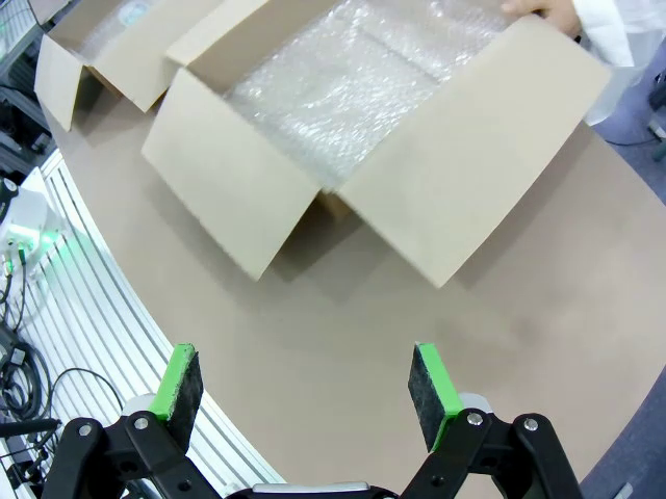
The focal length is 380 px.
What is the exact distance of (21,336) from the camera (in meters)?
0.612

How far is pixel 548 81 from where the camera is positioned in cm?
30.2

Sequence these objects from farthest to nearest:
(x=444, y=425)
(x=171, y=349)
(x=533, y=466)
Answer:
(x=171, y=349)
(x=444, y=425)
(x=533, y=466)

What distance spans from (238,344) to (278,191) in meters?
0.182

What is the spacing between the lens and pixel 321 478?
14.24 inches

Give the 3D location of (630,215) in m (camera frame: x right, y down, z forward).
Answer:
(0.386, -0.054, 0.380)

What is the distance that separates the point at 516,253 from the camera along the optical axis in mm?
390

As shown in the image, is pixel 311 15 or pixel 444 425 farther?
pixel 311 15

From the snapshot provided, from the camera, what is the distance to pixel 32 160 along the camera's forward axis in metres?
1.133

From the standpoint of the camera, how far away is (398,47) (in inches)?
16.92

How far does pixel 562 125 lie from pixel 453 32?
0.670 ft

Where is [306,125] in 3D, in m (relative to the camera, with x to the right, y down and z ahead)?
(-0.033, -0.156, 0.428)

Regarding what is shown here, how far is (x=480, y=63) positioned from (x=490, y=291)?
0.241 meters

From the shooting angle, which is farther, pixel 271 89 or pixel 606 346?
pixel 271 89

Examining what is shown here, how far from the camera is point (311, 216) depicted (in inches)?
16.91

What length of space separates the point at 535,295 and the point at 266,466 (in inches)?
17.77

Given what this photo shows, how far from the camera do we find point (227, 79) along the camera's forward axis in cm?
45.8

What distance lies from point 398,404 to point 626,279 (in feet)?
1.052

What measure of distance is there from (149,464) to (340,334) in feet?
1.074

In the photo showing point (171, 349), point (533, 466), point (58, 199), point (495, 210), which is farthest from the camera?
point (58, 199)

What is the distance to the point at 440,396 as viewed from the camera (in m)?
0.105

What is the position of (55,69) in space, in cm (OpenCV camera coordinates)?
(-48.4, -32.7, 46.5)

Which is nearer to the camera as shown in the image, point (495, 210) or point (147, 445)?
point (147, 445)
